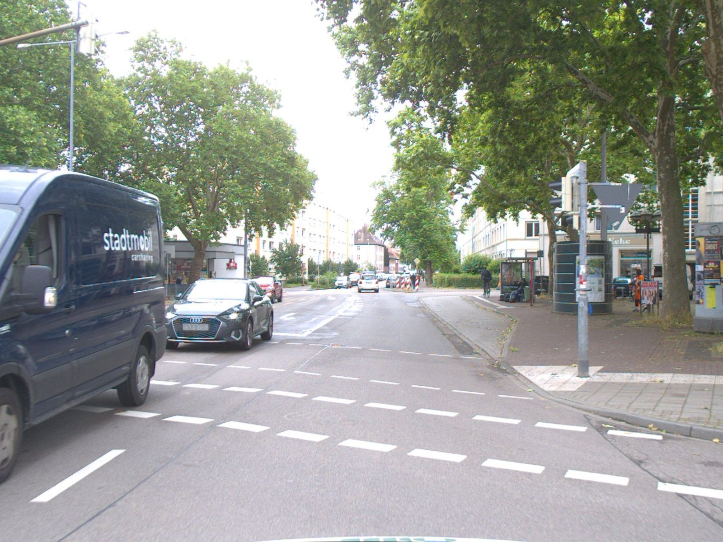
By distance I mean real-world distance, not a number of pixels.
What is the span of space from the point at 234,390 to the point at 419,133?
31.3 metres

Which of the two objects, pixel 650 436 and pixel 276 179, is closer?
pixel 650 436

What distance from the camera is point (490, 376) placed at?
1282 centimetres

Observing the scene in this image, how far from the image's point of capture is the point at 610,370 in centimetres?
1269

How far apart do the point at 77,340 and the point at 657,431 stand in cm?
608

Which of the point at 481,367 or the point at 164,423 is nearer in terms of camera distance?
the point at 164,423

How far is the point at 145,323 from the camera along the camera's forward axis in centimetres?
836

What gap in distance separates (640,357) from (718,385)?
13.2ft

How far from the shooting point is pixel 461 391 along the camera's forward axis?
427 inches

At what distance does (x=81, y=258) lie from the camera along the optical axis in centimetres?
673

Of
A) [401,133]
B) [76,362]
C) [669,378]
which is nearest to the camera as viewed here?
[76,362]

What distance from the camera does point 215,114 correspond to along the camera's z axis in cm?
5296

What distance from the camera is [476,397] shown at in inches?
402

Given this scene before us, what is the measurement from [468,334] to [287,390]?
12.6 m

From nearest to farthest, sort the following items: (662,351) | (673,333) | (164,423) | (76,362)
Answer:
(76,362)
(164,423)
(662,351)
(673,333)

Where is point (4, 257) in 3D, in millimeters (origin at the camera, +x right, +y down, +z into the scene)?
(-3251, -116, 6636)

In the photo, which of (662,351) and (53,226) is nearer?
(53,226)

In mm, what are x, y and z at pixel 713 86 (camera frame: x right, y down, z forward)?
(7533, -3753, 15607)

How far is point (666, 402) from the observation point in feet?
30.6

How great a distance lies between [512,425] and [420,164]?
29.1 meters

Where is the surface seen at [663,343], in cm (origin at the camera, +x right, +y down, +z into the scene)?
(722, 165, 1749)

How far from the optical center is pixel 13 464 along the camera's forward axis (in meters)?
5.29

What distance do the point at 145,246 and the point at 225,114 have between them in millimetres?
43992
